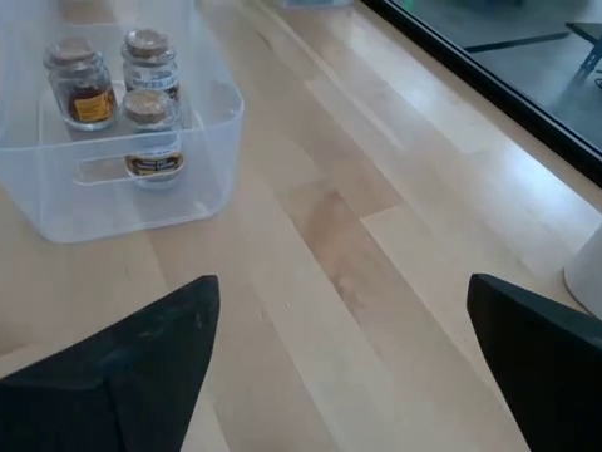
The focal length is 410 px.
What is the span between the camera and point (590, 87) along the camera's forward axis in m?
2.474

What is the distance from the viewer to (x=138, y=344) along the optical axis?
67mm

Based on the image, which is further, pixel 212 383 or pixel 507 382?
pixel 212 383

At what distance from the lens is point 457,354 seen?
9.49 inches

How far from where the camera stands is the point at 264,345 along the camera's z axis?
0.753ft

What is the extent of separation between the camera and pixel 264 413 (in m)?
0.206

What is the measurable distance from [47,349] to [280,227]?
15.3cm

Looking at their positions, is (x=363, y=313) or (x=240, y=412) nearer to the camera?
(x=240, y=412)

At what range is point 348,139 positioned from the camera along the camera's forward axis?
0.365 m

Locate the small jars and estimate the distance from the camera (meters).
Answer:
[92,101], 0.302 meters

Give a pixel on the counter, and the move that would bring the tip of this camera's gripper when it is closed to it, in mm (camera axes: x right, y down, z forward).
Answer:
(326, 251), offset (4, -1, 170)

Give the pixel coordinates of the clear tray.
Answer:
(201, 150)

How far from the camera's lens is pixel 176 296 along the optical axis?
0.089 m

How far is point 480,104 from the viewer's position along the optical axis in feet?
1.438

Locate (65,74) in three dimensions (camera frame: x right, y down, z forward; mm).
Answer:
(-165, -106, 288)

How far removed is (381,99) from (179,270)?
276 millimetres

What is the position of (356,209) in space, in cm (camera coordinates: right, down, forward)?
(4.3, -1.3, 31.0)

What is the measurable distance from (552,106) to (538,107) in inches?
88.30

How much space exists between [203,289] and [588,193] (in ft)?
1.290

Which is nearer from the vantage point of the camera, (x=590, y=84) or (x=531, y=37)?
(x=590, y=84)
